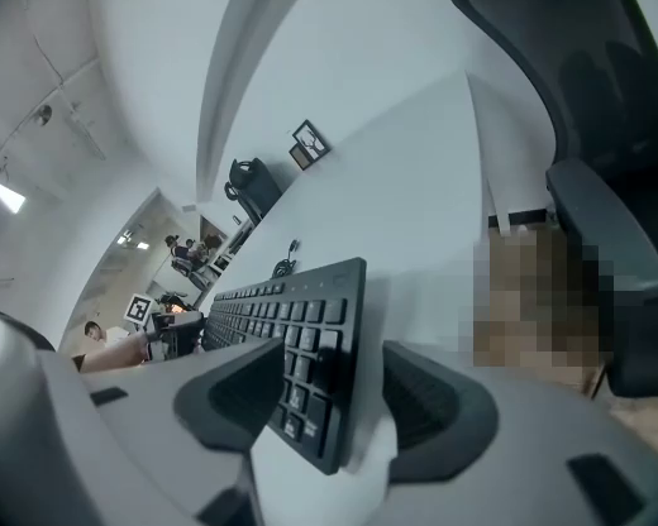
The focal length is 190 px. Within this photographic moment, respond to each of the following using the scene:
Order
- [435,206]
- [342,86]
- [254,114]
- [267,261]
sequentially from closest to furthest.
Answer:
[435,206] → [267,261] → [342,86] → [254,114]

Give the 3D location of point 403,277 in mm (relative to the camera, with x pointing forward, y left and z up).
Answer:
(132, -53, -11)

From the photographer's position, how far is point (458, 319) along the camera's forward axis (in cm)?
8.8

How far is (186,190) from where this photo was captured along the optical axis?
2015mm

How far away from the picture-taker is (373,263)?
16.3 cm

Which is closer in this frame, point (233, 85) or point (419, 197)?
point (419, 197)

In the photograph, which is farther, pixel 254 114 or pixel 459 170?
pixel 254 114

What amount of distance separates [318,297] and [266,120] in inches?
46.51

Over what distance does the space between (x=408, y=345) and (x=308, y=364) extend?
5.9cm

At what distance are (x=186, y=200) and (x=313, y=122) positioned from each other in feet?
8.212

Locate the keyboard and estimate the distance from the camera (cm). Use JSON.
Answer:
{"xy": [306, 321], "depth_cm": 11.8}

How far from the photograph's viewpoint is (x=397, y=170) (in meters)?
0.229

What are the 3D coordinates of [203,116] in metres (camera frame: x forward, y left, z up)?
(0.892, 0.809, 0.895)

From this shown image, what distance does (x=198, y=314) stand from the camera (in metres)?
0.372

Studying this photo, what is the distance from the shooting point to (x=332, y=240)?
0.245 meters

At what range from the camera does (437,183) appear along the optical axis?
0.158 m

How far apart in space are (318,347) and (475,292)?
96 millimetres

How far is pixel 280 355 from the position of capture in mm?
92
